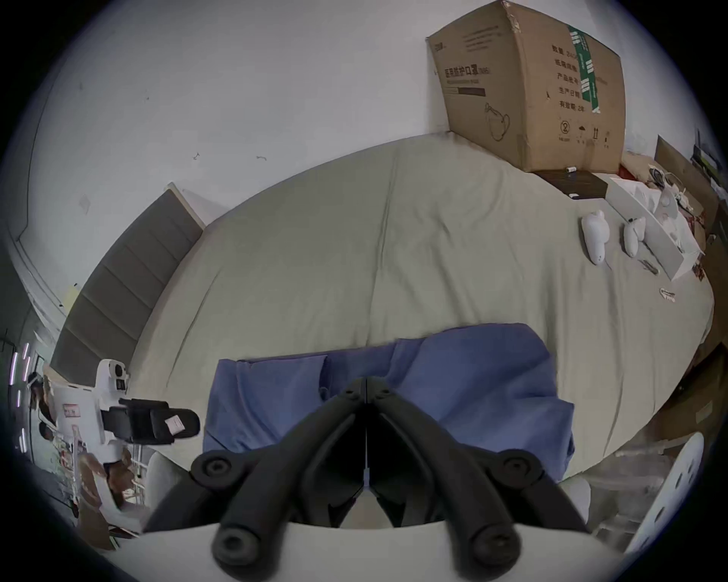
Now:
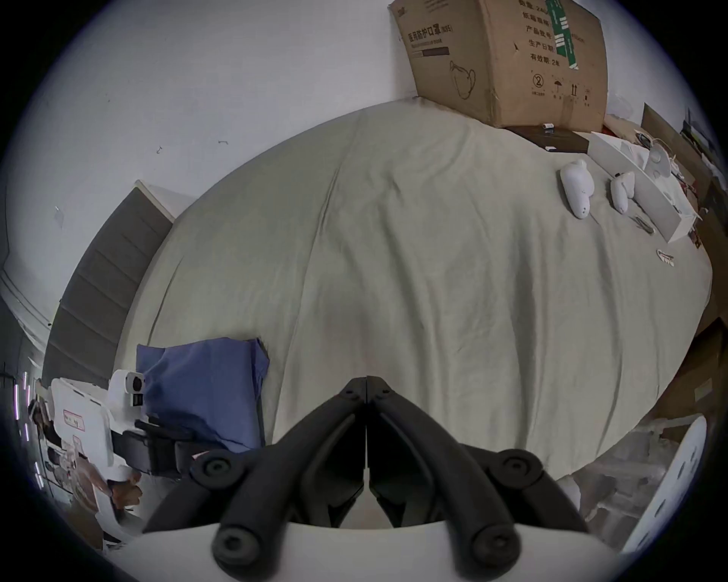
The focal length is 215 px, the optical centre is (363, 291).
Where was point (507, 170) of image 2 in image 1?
[537, 218]
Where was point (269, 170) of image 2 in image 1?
[311, 193]
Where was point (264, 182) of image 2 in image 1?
[308, 205]
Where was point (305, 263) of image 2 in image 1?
[366, 293]
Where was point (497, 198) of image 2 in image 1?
[530, 246]
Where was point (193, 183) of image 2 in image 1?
[227, 194]
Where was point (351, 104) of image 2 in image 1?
[387, 133]
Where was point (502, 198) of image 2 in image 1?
[534, 246]
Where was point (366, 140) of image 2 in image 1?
[408, 175]
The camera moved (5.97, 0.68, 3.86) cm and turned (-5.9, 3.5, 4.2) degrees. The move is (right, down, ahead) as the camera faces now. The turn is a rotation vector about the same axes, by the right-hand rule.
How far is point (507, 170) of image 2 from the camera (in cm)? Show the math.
Same point in image 1: (537, 218)
Lens distortion: too large to triangulate
Estimated depth ≈ 25.8 cm
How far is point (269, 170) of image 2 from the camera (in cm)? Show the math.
Same point in image 1: (311, 193)
Lens distortion: too large to triangulate
Estimated depth ≈ 56.7 cm
